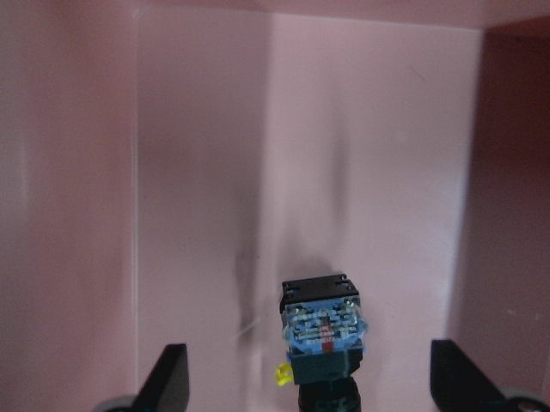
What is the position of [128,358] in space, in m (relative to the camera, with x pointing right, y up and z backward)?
(-0.072, -0.073, -0.193)

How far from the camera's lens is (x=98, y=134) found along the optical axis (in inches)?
5.86

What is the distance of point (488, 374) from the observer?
209 mm

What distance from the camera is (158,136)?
0.181 meters

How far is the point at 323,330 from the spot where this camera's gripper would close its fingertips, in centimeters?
1.2

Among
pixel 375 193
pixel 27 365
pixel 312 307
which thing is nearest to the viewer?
pixel 27 365

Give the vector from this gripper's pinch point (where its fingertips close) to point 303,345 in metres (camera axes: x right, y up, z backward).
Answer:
(-0.001, -0.001, -0.008)

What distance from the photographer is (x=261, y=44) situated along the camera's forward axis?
0.580 ft

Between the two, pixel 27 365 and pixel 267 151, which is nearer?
pixel 27 365

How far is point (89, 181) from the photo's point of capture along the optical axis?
14.4 centimetres

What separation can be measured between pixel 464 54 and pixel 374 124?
5.1cm

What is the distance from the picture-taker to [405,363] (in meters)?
0.206

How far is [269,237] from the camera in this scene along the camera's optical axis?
192 mm

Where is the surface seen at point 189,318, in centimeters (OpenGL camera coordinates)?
(-4.3, -5.5, -19.6)

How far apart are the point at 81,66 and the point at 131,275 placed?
0.098 metres

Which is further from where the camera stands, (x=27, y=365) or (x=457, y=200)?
(x=457, y=200)

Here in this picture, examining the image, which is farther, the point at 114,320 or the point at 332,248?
the point at 332,248

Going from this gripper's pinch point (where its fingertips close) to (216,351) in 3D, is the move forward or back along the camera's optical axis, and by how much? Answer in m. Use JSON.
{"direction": "forward", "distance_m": 0.040}

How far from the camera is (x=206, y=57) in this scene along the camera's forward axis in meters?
0.176

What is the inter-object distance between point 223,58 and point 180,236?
0.084 meters

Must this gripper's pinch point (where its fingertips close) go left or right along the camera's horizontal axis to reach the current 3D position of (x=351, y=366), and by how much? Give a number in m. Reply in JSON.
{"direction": "right", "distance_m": 0.020}

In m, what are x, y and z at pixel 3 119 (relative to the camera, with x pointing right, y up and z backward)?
(-0.067, 0.022, -0.098)

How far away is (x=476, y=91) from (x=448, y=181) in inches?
1.70

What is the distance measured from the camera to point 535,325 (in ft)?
0.673

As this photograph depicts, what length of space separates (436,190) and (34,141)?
0.166 meters

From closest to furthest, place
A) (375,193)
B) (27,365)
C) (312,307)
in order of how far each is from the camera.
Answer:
(27,365) < (312,307) < (375,193)
